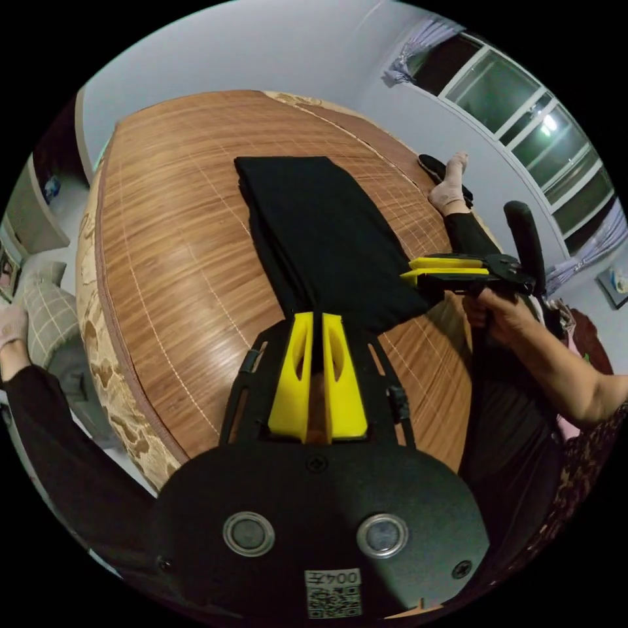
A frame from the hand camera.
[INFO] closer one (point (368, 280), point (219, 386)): point (219, 386)
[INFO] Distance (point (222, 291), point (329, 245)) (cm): 16
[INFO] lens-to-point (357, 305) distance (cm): 23
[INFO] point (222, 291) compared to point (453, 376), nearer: point (222, 291)
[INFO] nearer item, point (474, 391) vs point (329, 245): point (329, 245)
